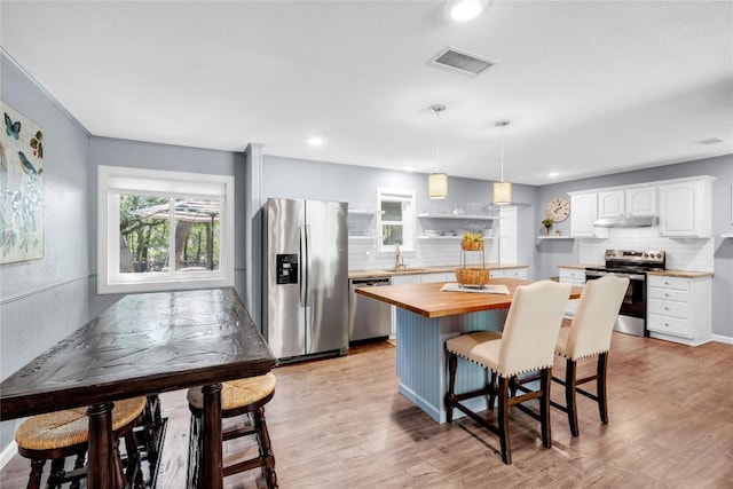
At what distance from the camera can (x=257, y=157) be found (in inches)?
159

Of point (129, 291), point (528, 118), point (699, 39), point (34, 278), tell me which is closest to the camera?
point (699, 39)

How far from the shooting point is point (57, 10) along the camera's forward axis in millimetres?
1692

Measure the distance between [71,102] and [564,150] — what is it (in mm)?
5026

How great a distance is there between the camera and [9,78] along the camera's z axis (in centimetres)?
214

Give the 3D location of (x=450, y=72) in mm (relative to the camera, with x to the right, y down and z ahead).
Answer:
(558, -1138, 2311)

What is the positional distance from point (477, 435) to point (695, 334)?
3.98m

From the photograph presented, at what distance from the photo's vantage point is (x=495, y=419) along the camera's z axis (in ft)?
8.61

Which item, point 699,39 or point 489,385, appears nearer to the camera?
point 699,39

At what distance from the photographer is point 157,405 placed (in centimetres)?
238

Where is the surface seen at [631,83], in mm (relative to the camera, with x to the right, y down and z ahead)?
(1865, -1136, 2453)

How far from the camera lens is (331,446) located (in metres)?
2.31

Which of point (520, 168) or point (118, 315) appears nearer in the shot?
point (118, 315)

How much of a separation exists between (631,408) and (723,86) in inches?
98.4

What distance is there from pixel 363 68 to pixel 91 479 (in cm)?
241

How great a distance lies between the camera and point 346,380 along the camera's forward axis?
133 inches

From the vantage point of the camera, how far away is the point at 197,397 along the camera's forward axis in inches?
66.6

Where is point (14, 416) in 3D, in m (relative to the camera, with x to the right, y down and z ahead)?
(-1.03, 0.50, 1.02)

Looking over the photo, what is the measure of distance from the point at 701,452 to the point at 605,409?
1.71 feet

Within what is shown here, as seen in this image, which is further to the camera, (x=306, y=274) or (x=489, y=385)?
(x=306, y=274)

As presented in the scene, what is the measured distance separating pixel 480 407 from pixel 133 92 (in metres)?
3.60

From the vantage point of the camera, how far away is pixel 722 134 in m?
3.65

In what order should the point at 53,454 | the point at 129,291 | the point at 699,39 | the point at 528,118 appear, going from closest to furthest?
the point at 53,454
the point at 699,39
the point at 528,118
the point at 129,291
